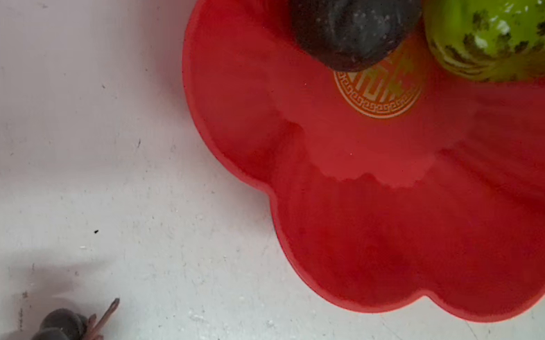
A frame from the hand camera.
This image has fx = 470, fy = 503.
Estimate the distance from the camera to the spot at pixel (141, 286). (in cm) 22.3 centimetres
Estimate the distance from the camera to the spot at pixel (52, 61). (in cm) 20.9 centimetres
Estimate the distance from the camera to the spot at pixel (335, 176). (in cm) 27.0 centimetres
Estimate the distance from the camera to the spot at pixel (322, 248). (in cm) 22.8 centimetres
Estimate the distance from the camera to the spot at pixel (93, 263). (in cm) 21.3 centimetres
Estimate the distance from the camera to the spot at pixel (525, 7). (in cm) 24.1 centimetres
